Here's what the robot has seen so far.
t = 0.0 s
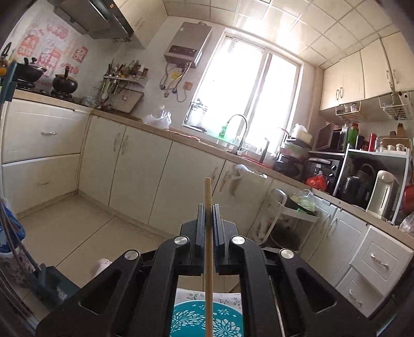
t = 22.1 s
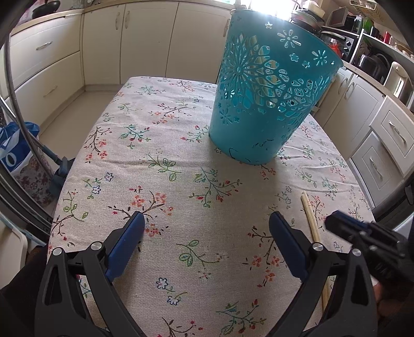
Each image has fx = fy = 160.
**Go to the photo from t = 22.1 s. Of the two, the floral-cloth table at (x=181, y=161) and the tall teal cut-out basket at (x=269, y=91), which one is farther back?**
The floral-cloth table.

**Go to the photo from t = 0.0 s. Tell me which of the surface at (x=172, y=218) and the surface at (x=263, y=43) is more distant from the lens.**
The surface at (x=263, y=43).

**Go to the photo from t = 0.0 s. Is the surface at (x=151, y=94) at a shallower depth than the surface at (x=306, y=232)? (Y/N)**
N.

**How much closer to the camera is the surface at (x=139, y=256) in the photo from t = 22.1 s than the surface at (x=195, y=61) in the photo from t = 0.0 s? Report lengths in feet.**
4.1 feet.

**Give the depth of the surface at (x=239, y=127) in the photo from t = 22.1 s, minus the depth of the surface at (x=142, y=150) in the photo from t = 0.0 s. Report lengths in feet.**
-2.9 feet.

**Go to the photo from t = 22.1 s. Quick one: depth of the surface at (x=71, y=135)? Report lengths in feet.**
2.2 feet.

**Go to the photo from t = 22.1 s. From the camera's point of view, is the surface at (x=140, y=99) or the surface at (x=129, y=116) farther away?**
The surface at (x=140, y=99).

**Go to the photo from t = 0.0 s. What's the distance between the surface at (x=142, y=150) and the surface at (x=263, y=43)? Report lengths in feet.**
6.4 feet.

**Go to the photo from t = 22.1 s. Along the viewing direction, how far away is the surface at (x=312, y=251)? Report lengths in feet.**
0.2 feet.

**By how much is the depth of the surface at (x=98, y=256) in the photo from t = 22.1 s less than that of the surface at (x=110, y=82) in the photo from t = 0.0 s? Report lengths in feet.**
4.1 feet.

